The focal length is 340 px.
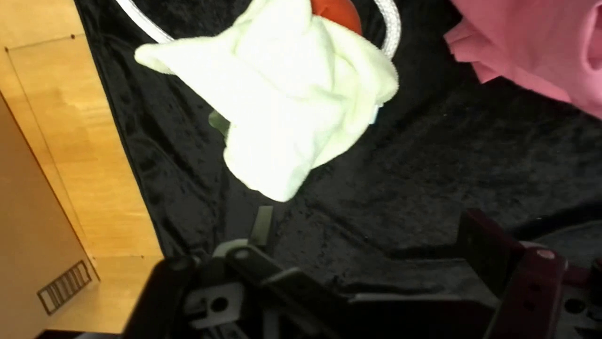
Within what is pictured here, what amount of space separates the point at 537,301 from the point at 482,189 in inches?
12.32

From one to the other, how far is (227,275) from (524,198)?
36.0cm

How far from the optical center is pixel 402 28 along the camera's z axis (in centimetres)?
32.9

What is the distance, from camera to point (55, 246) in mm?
484

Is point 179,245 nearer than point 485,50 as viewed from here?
No

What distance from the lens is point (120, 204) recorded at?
479 millimetres

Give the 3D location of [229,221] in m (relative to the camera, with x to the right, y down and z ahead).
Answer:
(-0.095, 0.064, 0.445)

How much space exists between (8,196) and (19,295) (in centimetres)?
12.4

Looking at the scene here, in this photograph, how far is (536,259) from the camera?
112 millimetres

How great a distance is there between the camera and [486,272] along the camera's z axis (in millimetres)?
137

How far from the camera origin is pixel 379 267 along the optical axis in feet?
1.400

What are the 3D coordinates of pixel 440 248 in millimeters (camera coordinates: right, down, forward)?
(160, 90, 402)

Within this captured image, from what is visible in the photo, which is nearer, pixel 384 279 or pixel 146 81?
pixel 146 81

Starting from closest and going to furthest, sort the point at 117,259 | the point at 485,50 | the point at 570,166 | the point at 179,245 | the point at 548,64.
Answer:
the point at 548,64
the point at 485,50
the point at 570,166
the point at 179,245
the point at 117,259

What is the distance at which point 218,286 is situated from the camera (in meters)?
0.110

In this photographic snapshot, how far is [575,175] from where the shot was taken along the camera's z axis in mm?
345

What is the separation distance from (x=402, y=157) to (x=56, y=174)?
46.7cm

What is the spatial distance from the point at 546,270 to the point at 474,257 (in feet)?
0.131

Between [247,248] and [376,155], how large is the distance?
28.3 centimetres

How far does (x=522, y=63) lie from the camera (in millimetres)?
273

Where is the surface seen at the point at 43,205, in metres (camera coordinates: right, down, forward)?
(-0.358, 0.046, 0.479)

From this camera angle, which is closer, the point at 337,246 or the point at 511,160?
the point at 511,160

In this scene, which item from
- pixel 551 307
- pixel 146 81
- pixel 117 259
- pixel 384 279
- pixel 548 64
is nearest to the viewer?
pixel 551 307
